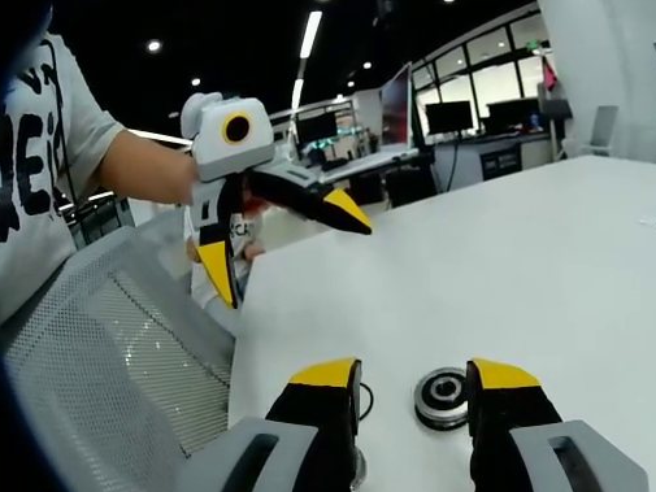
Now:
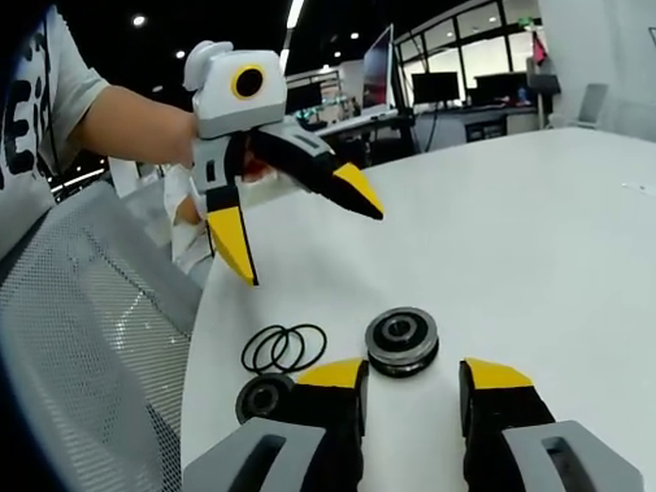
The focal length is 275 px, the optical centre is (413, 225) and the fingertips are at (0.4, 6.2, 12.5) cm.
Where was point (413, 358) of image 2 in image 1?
[458, 416]
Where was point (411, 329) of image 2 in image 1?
[456, 390]
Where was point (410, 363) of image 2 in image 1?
[455, 419]
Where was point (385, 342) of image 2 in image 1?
[432, 400]
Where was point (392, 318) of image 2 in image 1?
[440, 378]
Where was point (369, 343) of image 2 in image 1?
[417, 399]
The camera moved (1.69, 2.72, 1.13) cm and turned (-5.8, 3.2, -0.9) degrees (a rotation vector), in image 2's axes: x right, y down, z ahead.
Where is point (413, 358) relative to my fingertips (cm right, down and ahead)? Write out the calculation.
Match in image 1: (458, 416)
Lens distortion: too large to triangulate
Depth by eye ≈ 13.1 cm
Right of the camera ≈ 0.0 cm
Down from the camera ≈ 6.9 cm
Offset = (right, down, depth) - fingertips = (0.0, 6.9, 13.1) - (0.4, 6.2, 12.5) = (-0.4, 0.7, 0.6) cm
Between the fingers? maybe
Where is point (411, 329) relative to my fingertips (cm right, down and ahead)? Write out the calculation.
Match in image 1: (456, 390)
Lens distortion: too large to triangulate
Depth by eye ≈ 14.4 cm
Right of the camera ≈ -0.1 cm
Down from the camera ≈ 5.7 cm
Offset = (right, down, depth) - fingertips = (-0.1, 5.7, 14.4) - (0.4, 6.2, 12.5) = (-0.5, -0.5, 1.9) cm
Between the fingers? no
